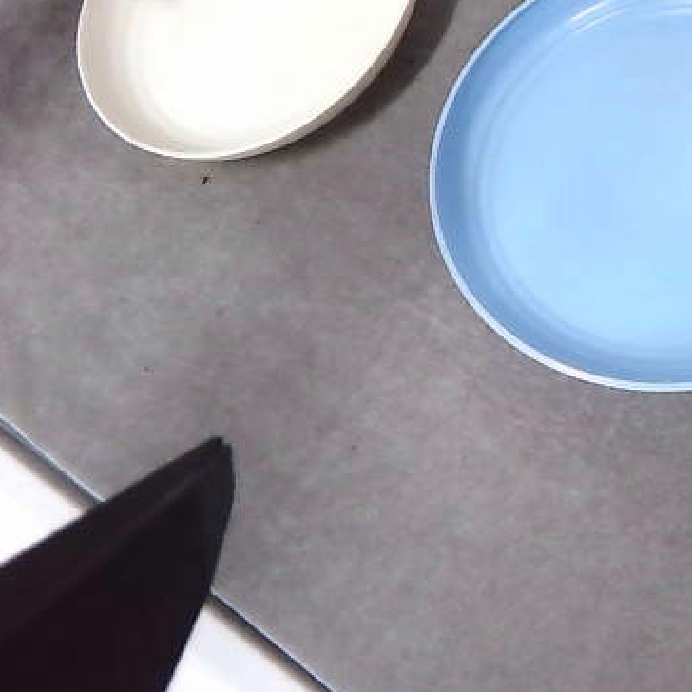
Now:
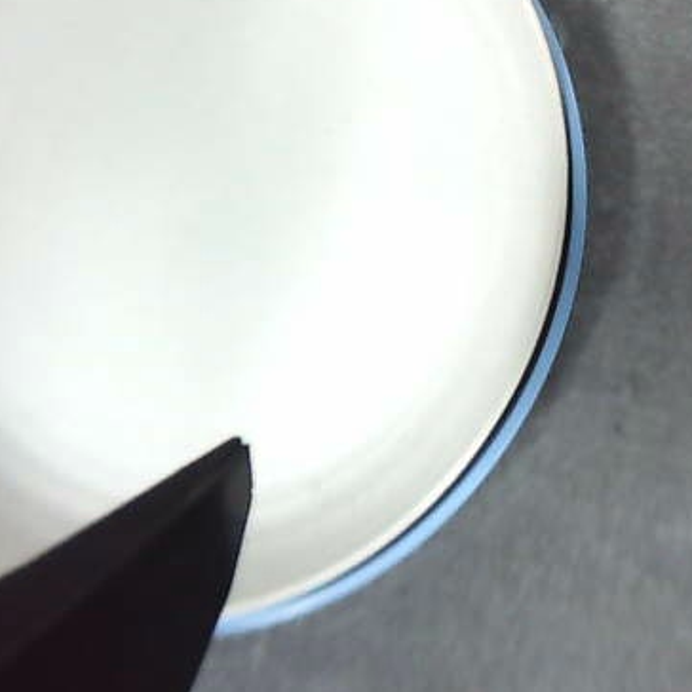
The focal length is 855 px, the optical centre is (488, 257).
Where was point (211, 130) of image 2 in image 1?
[671, 116]
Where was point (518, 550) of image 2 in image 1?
out of view
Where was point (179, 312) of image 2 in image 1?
[618, 217]
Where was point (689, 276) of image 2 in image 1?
out of view
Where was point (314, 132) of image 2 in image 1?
out of view
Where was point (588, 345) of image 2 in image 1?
out of view
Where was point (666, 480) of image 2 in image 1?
out of view
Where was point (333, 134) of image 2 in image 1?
out of view
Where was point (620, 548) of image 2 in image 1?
out of view
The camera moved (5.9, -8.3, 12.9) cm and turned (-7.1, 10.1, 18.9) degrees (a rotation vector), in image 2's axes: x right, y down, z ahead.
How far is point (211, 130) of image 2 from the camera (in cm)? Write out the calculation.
Same point in image 1: (671, 116)
Lens distortion: small
Without the rotation = (671, 116) rotated by (7.1, -10.1, -18.9) degrees = (450, -19)
Parallax in x = 450 - 211 = 239 px
Pixels from centre = 450 - 488 = -38 px
Depth = (focal length × move right - pixels from centre × move ahead) / parallax = (855 × 5.9 - (-38) × 12.9) / 239 = (5044.5 - (-490.2)) / 239 = 5534.7 / 239 = 23.2 cm
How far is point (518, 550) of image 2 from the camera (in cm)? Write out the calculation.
Same point in image 1: out of view, so can't triangulate
Estimated depth ≈ 21.1 cm
